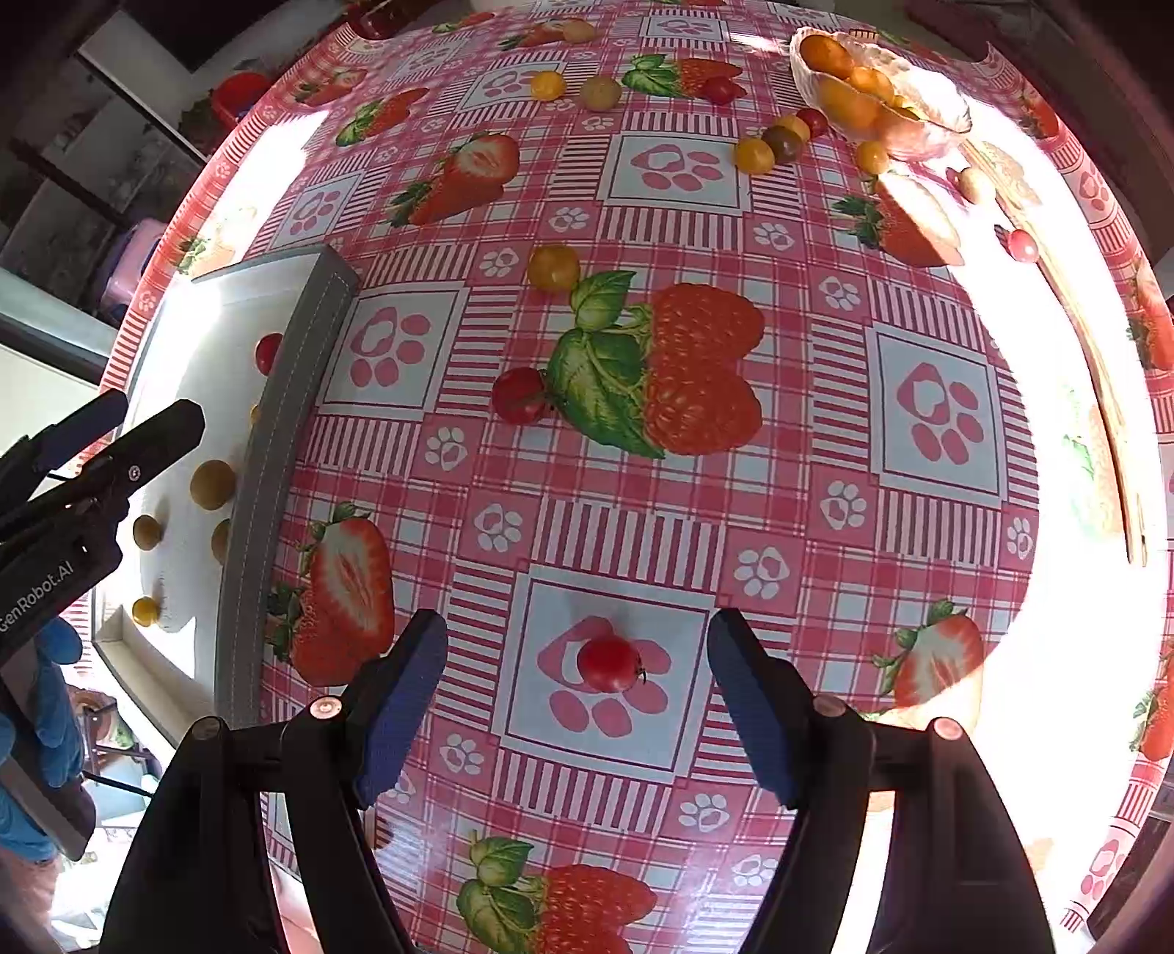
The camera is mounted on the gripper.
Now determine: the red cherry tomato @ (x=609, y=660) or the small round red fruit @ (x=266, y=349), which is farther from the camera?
The small round red fruit, it's more distant.

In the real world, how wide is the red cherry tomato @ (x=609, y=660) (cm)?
My estimate is 2.0cm.

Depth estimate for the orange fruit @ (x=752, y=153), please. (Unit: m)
It's about 0.162m away.

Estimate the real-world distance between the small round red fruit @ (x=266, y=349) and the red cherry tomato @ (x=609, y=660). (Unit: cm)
Somewhere around 22.6cm.

